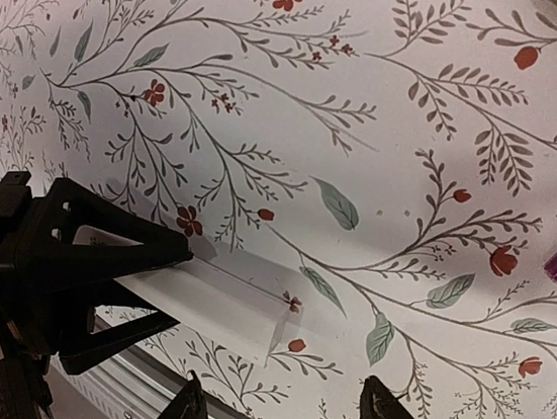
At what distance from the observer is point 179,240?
0.166 m

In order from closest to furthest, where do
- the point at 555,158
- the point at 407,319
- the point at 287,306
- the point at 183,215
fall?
the point at 555,158
the point at 407,319
the point at 287,306
the point at 183,215

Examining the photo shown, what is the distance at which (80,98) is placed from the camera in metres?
0.207

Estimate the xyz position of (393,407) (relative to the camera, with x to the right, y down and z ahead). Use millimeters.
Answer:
(28, 47, 71)

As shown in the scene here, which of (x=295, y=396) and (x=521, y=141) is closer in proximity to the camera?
(x=521, y=141)

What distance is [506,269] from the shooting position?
0.384 ft

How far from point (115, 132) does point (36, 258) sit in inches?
4.18

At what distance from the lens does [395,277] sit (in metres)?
0.139

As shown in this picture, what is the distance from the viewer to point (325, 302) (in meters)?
0.157

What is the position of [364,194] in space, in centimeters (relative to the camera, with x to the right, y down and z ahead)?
(3.5, -0.6, 13.8)

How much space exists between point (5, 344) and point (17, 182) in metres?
0.086

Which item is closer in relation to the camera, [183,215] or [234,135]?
[234,135]

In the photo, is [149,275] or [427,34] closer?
[427,34]

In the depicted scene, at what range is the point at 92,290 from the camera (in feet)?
0.596

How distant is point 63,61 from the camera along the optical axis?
0.210 m

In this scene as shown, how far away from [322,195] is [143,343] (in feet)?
0.598

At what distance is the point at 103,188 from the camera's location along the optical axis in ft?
0.696

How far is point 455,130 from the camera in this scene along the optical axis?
117mm

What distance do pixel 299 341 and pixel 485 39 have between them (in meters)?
0.161

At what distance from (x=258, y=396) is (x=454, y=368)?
11.8 centimetres

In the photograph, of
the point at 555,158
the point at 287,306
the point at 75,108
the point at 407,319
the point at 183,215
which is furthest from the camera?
the point at 75,108

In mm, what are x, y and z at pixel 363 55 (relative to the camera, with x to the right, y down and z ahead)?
(34, -61, 125)

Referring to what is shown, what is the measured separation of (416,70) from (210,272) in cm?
12.6
